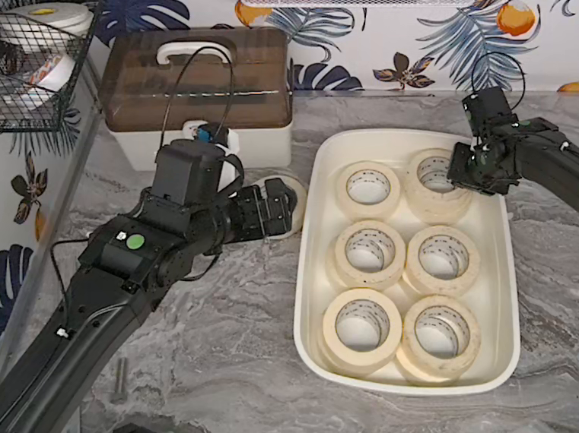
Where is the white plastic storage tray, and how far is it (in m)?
(402, 286), 0.932 m
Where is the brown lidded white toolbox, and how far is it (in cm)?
(244, 86), 93.4 cm
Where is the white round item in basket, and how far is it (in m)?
(40, 27), 0.806 m
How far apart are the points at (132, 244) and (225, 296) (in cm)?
45.6
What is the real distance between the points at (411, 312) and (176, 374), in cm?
36.9
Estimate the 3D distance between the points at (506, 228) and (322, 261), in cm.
30.8
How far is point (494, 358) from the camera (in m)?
0.861
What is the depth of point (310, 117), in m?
1.206
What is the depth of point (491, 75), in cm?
123.4
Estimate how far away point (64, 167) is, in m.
1.150
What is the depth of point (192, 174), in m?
0.558
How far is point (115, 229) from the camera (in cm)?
52.3
